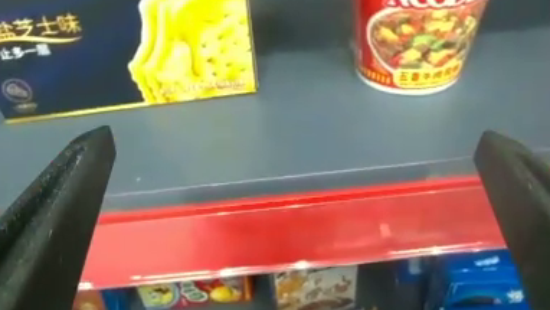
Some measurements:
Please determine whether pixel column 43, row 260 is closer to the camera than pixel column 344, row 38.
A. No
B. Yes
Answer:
B. Yes
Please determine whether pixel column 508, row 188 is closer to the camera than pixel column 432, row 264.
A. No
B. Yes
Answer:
B. Yes
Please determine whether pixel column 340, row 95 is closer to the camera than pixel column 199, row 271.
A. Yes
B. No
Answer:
B. No
